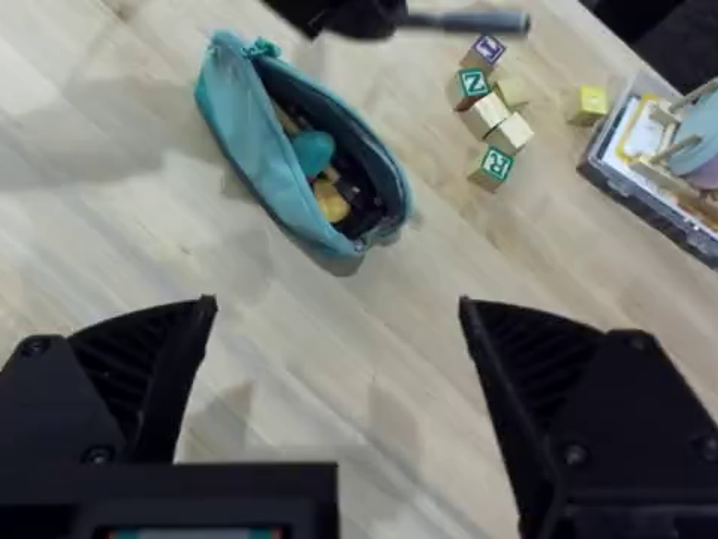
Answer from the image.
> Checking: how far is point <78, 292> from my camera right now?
44.9 centimeters
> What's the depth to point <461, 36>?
60.0 centimeters
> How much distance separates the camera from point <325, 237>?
44.5 centimeters
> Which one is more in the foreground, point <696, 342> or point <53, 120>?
point <53, 120>
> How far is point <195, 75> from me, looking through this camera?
51.4 centimeters
